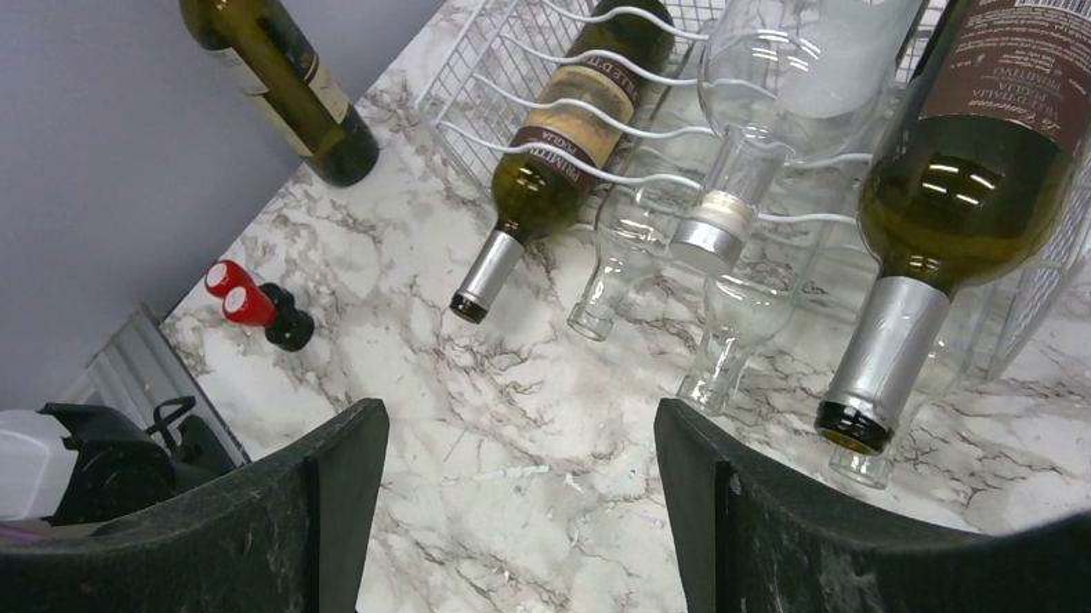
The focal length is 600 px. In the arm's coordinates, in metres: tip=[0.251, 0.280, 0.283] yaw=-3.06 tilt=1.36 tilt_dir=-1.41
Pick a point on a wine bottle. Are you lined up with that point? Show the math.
Wine bottle: pixel (970, 176)
Where the gripper would land if it went straight down: (689, 548)
Error right in the picture: about 0.146 m
Error up in the picture: about 0.105 m
Picture right, in the arm's axes = (cos(yaw), sin(yaw)) = (cos(-3.06), sin(-3.06)) = (-0.997, -0.082)
Picture up, in the arm's axes = (-sin(yaw), cos(yaw)) = (0.082, -0.997)
Move = error right * picture right + error up * picture up = 0.146 * (-0.997, -0.082) + 0.105 * (0.082, -0.997) = (-0.137, -0.117) m
Goal = tip + move = (0.251, 0.280) + (-0.137, -0.117) = (0.114, 0.163) m
Distance to move = sqrt((-0.137)^2 + (-0.117)^2) = 0.180 m
Lined up (within 0.02 m)? 0.180 >= 0.02, so no
